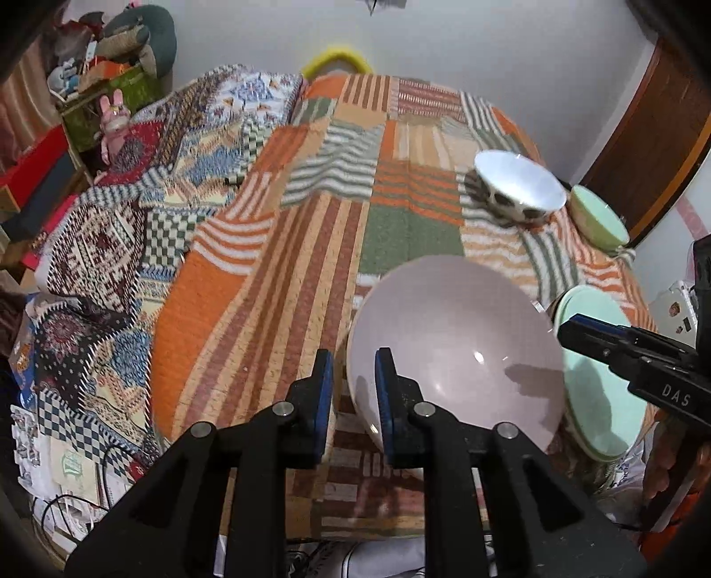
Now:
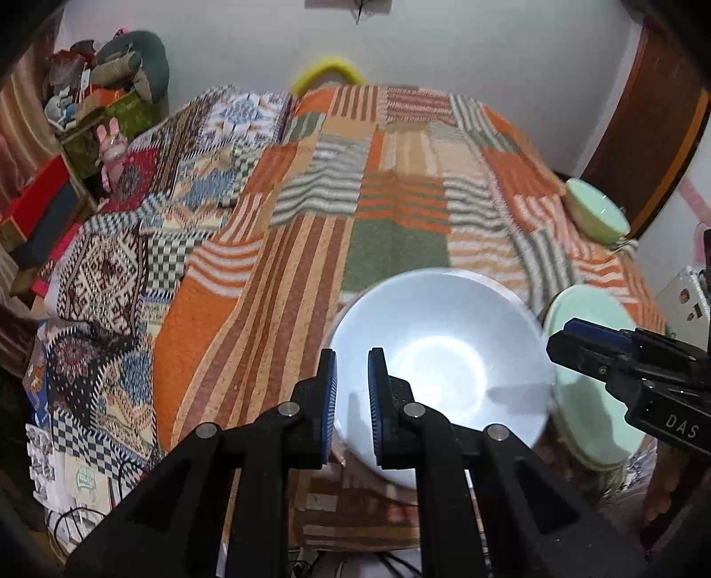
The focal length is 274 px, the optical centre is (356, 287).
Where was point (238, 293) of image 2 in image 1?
[247, 271]
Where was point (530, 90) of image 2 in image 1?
[536, 96]
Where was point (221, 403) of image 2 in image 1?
[229, 386]
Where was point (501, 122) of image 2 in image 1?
[508, 124]
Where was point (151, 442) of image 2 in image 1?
[143, 426]
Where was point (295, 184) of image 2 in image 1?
[308, 165]
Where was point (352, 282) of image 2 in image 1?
[369, 265]
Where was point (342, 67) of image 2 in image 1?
[351, 57]
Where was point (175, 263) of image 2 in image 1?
[175, 239]
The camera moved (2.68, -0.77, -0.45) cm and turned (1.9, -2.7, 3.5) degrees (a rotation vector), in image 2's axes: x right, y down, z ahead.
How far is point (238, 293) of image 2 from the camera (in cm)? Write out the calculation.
Match in image 1: (247, 271)
Lens distortion: too large to triangulate
Estimated depth: about 28.0 cm
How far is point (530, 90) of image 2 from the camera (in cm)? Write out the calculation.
Match in image 1: (536, 96)
Lens distortion: too large to triangulate
Estimated depth: about 115.6 cm
